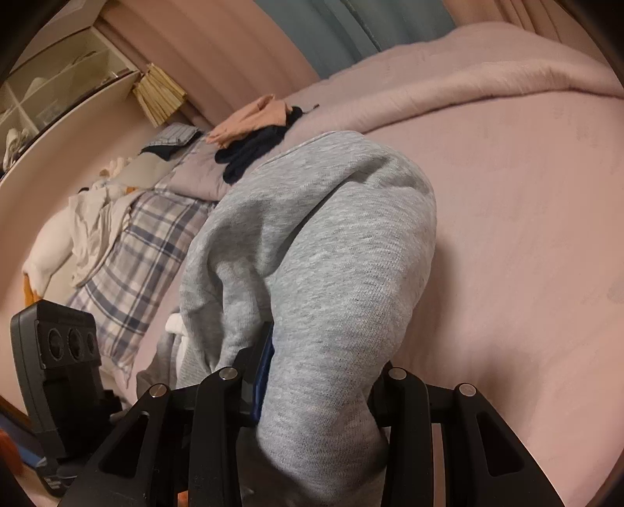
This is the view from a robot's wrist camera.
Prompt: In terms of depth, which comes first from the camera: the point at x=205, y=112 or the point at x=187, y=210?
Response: The point at x=187, y=210.

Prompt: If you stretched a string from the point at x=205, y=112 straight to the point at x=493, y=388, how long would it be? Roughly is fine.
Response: ~181 cm.

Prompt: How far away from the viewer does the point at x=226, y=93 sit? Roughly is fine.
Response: ~114 cm.

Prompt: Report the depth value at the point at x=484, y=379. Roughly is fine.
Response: ~14 cm.

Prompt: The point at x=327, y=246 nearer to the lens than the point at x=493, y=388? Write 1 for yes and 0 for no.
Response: 1

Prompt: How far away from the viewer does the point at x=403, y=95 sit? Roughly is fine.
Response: ~41 cm.

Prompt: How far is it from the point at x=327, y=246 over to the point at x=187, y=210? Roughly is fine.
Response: ~89 cm.

